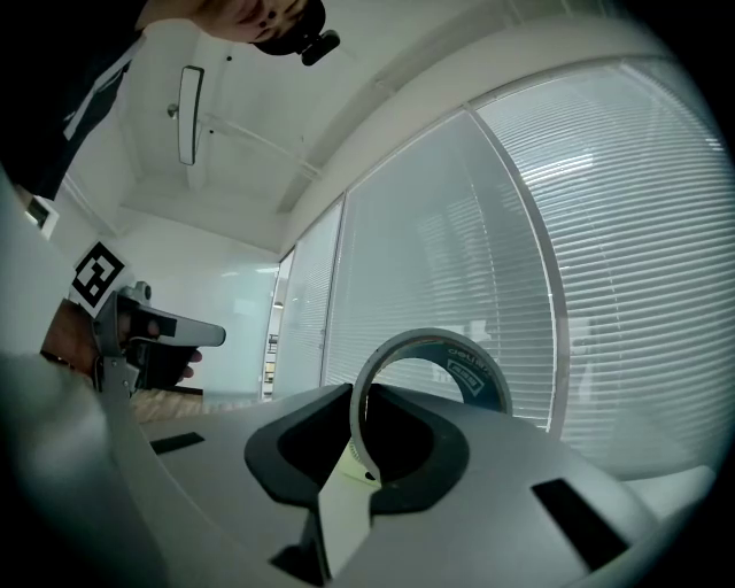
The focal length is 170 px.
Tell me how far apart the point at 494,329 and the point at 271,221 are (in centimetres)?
309.8

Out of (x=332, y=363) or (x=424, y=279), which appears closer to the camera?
(x=424, y=279)

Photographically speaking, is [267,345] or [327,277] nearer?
[327,277]

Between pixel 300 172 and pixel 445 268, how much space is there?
240.8 centimetres

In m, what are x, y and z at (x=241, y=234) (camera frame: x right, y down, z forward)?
(-1.825, -0.846, 2.107)

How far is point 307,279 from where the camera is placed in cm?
144.1

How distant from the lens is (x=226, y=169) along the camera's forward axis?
158.7 centimetres

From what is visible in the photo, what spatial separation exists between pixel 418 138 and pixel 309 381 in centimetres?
165.6

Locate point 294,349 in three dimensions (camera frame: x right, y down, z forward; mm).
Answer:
(-604, 460, 1321)

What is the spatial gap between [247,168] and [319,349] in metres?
2.46

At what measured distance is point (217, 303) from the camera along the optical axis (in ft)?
5.79

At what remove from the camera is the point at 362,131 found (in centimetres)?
140.1

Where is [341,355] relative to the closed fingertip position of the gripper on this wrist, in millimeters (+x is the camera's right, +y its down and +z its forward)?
(-134, 273, 770)

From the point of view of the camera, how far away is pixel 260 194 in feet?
7.11

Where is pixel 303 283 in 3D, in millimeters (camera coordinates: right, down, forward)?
(-574, -93, 1482)

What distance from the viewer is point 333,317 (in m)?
1.01

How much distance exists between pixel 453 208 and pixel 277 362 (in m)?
1.91

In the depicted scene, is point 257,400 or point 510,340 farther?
point 257,400

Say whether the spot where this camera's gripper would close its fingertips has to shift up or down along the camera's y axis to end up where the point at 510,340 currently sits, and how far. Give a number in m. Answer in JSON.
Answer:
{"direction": "down", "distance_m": 0.071}

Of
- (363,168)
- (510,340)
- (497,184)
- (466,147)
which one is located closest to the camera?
(510,340)

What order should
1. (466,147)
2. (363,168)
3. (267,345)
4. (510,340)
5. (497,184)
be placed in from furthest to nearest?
(267,345)
(363,168)
(466,147)
(497,184)
(510,340)

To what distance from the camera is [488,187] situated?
0.48m

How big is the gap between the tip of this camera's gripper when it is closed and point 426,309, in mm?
527

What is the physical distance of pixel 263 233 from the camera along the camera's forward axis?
237.9 cm

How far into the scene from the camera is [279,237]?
2.58 meters

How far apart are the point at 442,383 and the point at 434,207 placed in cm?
65.8

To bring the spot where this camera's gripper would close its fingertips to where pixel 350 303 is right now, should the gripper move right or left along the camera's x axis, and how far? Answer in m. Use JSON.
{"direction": "left", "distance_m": 0.088}
